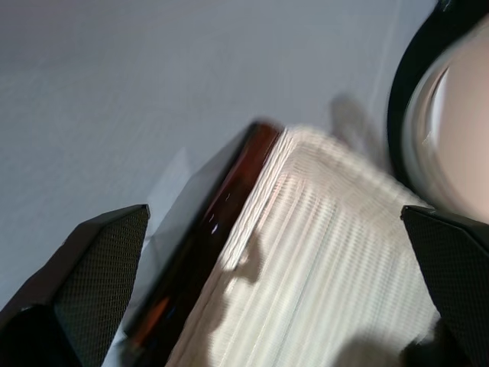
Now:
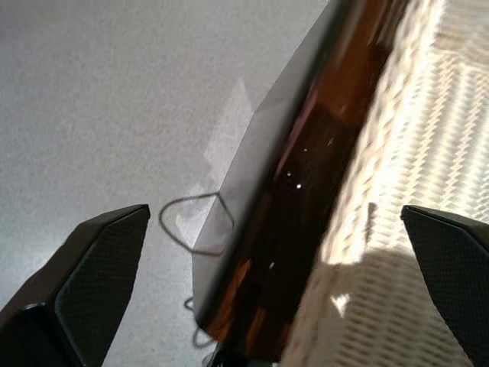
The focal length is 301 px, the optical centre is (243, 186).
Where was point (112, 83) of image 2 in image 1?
[72, 133]
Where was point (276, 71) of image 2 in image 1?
[212, 146]
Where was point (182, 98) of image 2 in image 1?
[133, 155]
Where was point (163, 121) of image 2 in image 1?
[113, 172]
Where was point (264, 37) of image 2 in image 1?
[207, 118]
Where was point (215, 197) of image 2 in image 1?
[149, 241]
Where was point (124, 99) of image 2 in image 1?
[80, 148]
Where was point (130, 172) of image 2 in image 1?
[75, 211]
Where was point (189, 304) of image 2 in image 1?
hidden
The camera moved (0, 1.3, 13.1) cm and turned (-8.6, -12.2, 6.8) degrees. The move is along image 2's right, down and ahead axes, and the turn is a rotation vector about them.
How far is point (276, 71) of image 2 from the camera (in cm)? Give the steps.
In image 1: (212, 146)
Lens distortion: small
Without the rotation = (212, 146) rotated by (8.6, 12.2, -6.8) degrees = (269, 99)
Disparity in y = 99 − 71 = 28 px
Pixels from centre = 99 − 186 = -87 px
Depth = (focal length × move down − pixels from centre × move ahead) / disparity = (301 × 1.3 − (-87) × 13.1) / 28 = (391.3 − (-1139.7)) / 28 = 1531 / 28 = 54.7 cm
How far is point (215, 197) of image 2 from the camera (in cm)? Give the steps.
In image 1: (149, 241)
Lens distortion: small
Without the rotation = (149, 241) rotated by (8.6, 12.2, -6.8) degrees = (221, 200)
Disparity in x = 221 − 215 = 6 px, too small to triangulate
Depth by eye ≈ 53.4 cm
